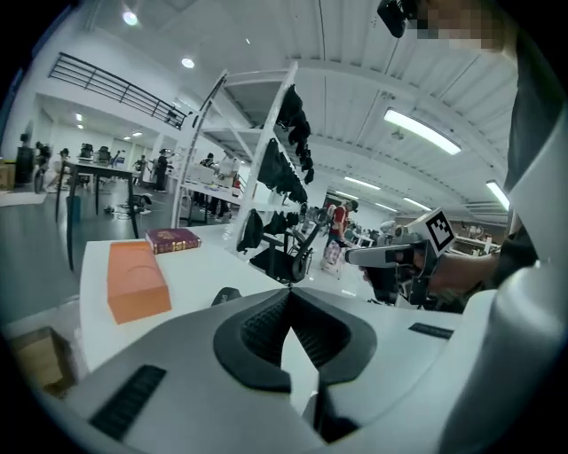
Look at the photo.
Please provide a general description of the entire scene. The photo shows a large, bright indoor workspace viewed through a wide-angle camera, with a dark-tipped gripper in the foreground. A white table holds an orange block-shaped object and a dark red book-like item, beside a tall white rack hung with dark items. Tables, equipment and several people can be seen in the background.
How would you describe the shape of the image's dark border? The corners of the image are darkened in a rounded vignette, as is typical of a wide-angle lens.
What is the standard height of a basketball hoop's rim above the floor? The rim of a standard basketball hoop is 10 feet, or about 3.05 metres, above the floor.
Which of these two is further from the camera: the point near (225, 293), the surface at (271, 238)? Comparing how far the point near (225, 293) and the surface at (271, 238) are from the camera, the farther is the surface at (271, 238).
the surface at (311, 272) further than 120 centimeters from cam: Yep.
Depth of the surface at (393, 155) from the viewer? The surface at (393, 155) lies at roughly 249.8 centimeters from the camera.
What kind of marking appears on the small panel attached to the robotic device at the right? The panel bears a black and white square-patterned marker.
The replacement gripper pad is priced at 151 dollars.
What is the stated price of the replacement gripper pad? The replacement gripper pad is priced at 151 dollars.
